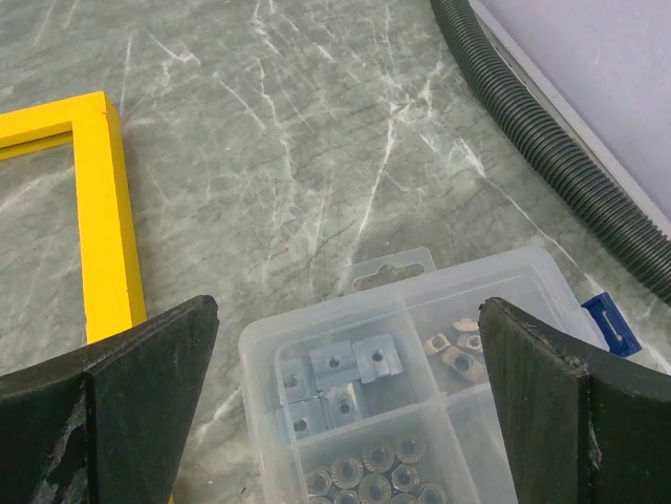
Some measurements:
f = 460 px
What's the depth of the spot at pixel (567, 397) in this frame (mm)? It's 83 mm away.
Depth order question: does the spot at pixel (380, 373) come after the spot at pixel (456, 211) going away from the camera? no
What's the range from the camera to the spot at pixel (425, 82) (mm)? 307 mm.
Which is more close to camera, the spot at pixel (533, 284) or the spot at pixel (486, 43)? The spot at pixel (533, 284) is closer to the camera.
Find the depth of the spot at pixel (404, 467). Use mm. Somewhere near 173 mm.
